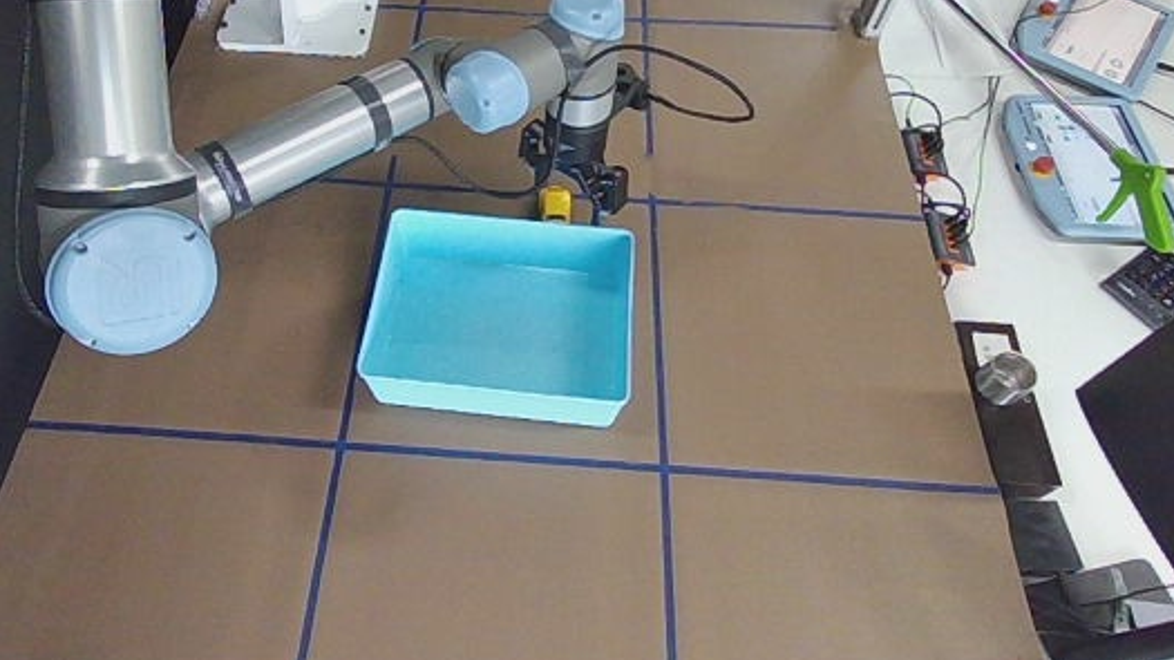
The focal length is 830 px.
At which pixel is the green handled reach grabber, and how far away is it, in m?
(1148, 180), 1.233 m
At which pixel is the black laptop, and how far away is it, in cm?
(1152, 408), 89.6 cm
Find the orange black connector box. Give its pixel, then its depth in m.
(924, 146), 1.383 m
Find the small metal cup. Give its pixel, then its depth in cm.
(1007, 376), 108.9 cm
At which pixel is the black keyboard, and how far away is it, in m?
(1157, 285), 1.262 m
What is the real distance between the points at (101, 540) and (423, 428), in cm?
39.1
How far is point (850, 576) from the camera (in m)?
0.935
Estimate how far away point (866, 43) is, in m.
1.418
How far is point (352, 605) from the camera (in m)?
0.920
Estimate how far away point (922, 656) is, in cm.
89.0
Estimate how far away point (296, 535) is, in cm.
96.3
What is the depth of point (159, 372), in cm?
108.0
